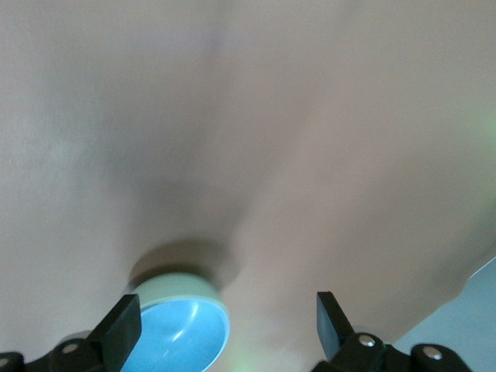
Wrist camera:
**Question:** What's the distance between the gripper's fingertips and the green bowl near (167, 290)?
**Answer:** 194 millimeters

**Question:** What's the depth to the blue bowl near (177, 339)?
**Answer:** 403 millimeters

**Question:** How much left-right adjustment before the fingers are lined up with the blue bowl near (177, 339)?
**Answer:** 86 millimeters to the left

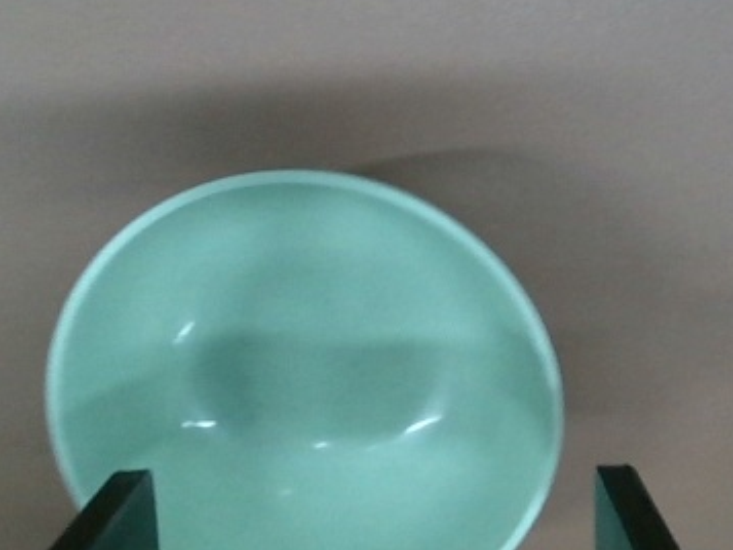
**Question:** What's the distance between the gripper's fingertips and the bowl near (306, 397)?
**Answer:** 95 millimeters

